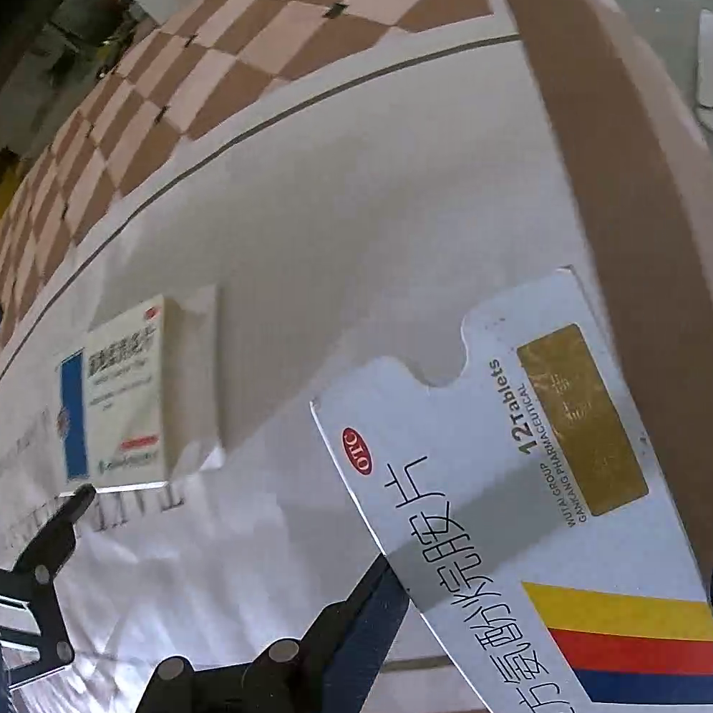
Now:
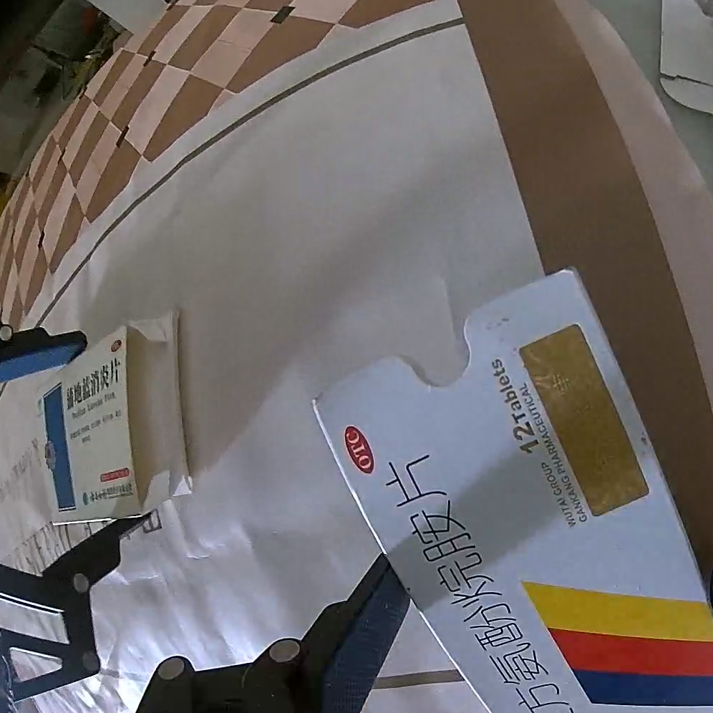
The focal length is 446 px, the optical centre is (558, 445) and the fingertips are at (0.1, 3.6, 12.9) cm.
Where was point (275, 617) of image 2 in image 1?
[300, 598]
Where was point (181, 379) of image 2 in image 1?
[219, 350]
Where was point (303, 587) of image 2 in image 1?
[338, 564]
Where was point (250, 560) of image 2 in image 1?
[279, 537]
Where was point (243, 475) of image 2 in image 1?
[276, 452]
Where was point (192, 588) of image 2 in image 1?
[210, 567]
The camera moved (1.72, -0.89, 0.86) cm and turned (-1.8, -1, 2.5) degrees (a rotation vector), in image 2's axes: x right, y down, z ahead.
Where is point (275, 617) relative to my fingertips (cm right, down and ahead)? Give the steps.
In image 1: (300, 598)
Lens distortion: too large to triangulate
Depth ≈ 13.9 cm
Right of the camera ≈ -11.1 cm
Down from the camera ≈ 6.8 cm
Offset = (right, down, depth) - fingertips = (-11.1, 6.8, 13.9) - (0.1, 3.6, 12.9) = (-11.2, 3.2, 1.0) cm
Between the fingers? no
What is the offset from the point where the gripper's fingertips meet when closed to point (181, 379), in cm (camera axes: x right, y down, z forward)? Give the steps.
In image 1: (219, 350)
Lens distortion: too large to triangulate
Depth ≈ 13.7 cm
Right of the camera ≈ -16.1 cm
Down from the camera ≈ -2.8 cm
Offset = (right, down, depth) - fingertips = (-16.1, -2.8, 13.7) - (0.1, 3.6, 12.9) = (-16.2, -6.4, 0.8) cm
Between the fingers? no
